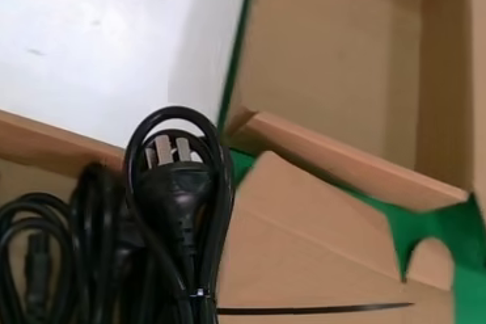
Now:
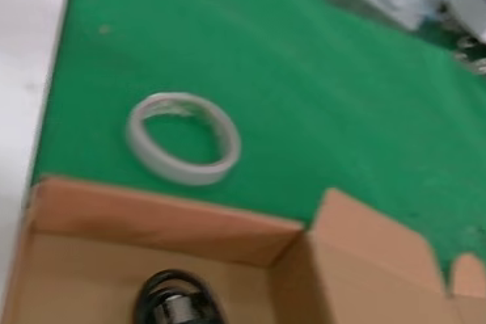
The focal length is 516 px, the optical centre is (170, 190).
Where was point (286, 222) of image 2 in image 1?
out of view
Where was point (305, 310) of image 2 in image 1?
[451, 7]
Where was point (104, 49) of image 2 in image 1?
out of view
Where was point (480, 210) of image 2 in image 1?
out of view
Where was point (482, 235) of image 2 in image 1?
out of view
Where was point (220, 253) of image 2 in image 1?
out of view
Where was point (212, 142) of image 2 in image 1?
out of view
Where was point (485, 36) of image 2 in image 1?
out of view
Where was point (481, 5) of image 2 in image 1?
out of view
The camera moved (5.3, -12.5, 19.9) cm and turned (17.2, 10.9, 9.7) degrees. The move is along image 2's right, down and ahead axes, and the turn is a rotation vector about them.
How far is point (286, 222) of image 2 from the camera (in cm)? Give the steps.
Same point in image 1: out of view, so can't triangulate
Estimated depth ~ 34.5 cm
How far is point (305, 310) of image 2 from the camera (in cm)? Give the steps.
Same point in image 1: (451, 7)
Lens distortion: small
With the camera's turn undone = (451, 7) rotated by (-17.2, -10.9, -9.7) degrees = (304, 145)
Parallax in y = 145 - 310 = -165 px
Pixels from centre = 145 - 190 = -45 px
Depth = (focal length * move down - pixels from centre * move ahead) / parallax = (516 * (-12.5) - (-45) * 19.9) / (-165) = (-6450 - (-895.5)) / (-165) = -5554.5 / (-165) = 33.7 cm
